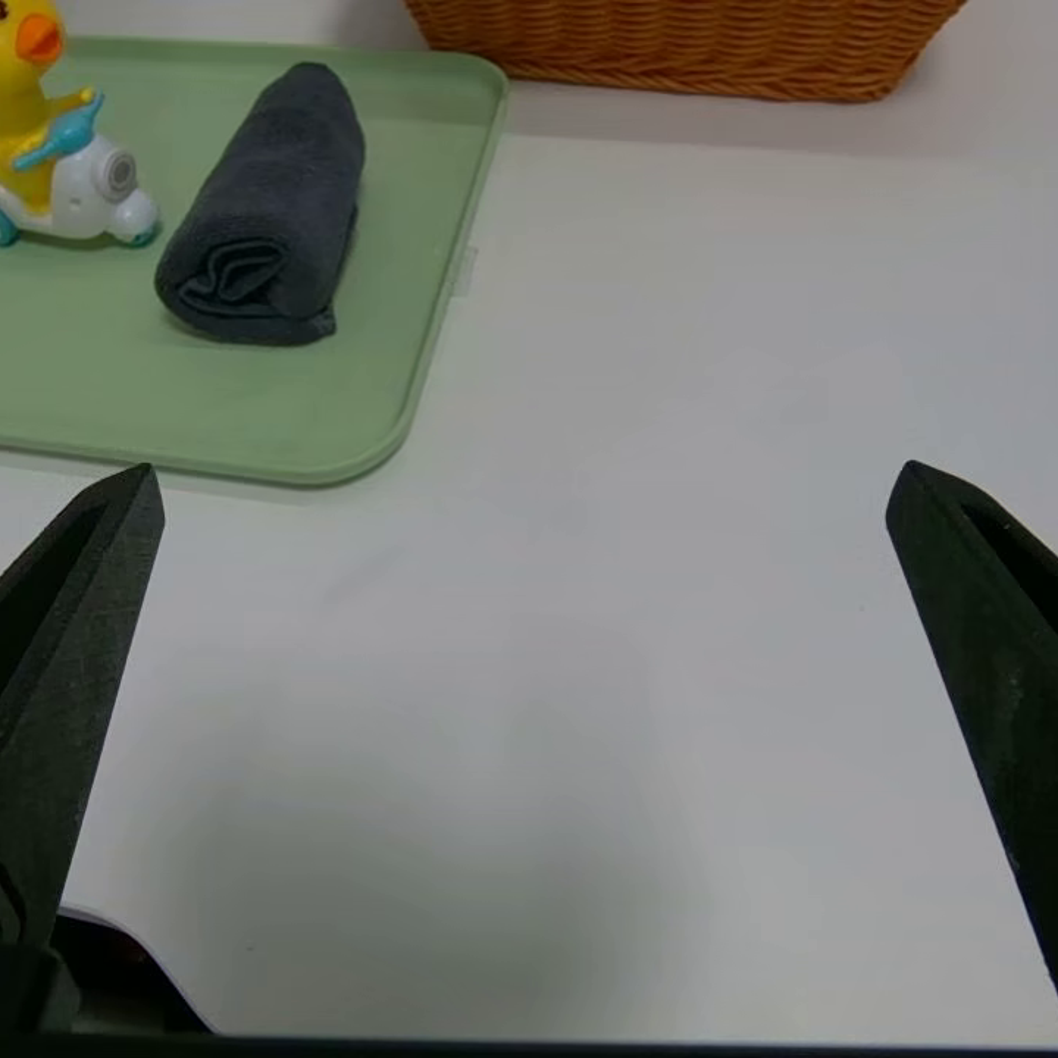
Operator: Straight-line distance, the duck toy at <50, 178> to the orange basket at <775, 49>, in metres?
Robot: About 0.317 m.
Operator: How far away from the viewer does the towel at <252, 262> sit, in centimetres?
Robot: It's roughly 34.6 cm from the lens.
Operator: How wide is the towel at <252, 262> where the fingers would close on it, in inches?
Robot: Maybe 2.3 in.
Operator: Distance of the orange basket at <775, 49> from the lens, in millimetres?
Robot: I'd say 421 mm.
